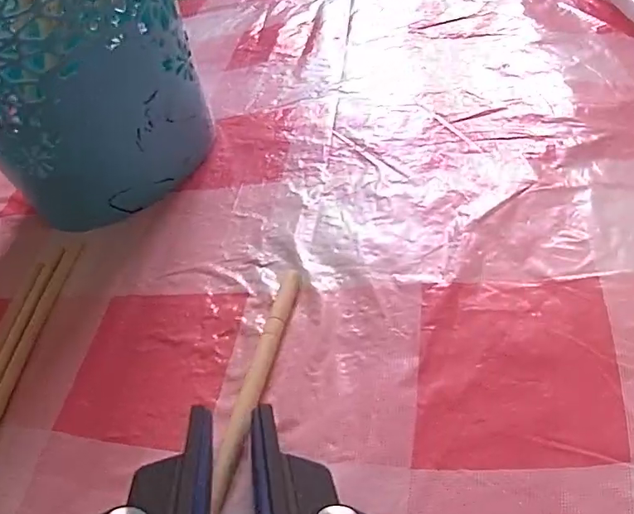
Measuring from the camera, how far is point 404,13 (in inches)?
11.47

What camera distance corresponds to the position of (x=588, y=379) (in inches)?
4.55

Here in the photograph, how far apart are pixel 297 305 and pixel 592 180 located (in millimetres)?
115

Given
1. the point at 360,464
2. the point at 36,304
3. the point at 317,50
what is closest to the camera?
the point at 360,464

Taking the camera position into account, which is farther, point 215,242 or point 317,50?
point 317,50

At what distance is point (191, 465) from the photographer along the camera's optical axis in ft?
0.315

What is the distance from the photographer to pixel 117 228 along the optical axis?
8.15 inches

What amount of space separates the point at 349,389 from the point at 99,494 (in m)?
0.075

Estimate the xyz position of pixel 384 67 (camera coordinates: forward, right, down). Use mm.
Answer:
(249, 37, -97)

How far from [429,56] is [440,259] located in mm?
140

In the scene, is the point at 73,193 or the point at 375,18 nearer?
the point at 73,193

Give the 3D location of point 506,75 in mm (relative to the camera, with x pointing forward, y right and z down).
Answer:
(221, 92, -86)

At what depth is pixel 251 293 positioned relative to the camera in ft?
0.538

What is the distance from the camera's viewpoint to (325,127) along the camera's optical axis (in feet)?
0.728

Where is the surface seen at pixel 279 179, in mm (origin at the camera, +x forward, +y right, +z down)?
(203, -15, -31)

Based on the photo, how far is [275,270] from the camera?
0.553 feet

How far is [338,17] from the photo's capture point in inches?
12.07

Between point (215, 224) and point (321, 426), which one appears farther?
point (215, 224)

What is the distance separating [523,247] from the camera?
0.494 feet

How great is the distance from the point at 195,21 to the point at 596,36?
0.293 meters

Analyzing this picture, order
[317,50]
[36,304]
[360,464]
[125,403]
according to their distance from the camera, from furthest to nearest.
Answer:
[317,50]
[36,304]
[125,403]
[360,464]

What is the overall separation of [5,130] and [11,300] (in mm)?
74

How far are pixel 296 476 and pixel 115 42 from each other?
15.6cm
